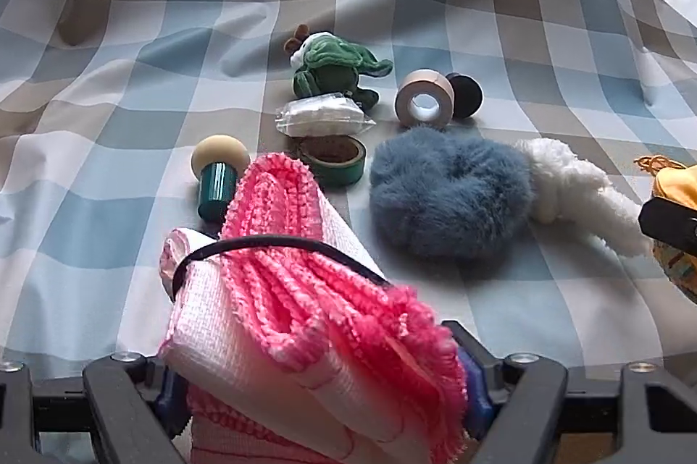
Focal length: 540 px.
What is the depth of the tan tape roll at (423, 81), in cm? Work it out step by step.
Real size: about 4.7 cm
Edge pixels: (396, 97), (453, 99)
Apparent size = sqrt((453 - 396)^2 + (99 - 97)^2) = 57 px
Depth = focal length * real size / apparent size = 540 * 4.7 / 57 = 44.5 cm
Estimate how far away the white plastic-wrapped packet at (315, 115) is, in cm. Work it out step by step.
Real size: about 6.0 cm
Edge pixels: (276, 117), (364, 113)
Apparent size = sqrt((364 - 276)^2 + (117 - 113)^2) = 88 px
Depth = focal length * real size / apparent size = 540 * 6.0 / 88 = 36.8 cm
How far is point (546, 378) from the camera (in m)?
0.090
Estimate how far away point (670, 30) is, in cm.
64.8
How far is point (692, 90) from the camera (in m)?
0.554
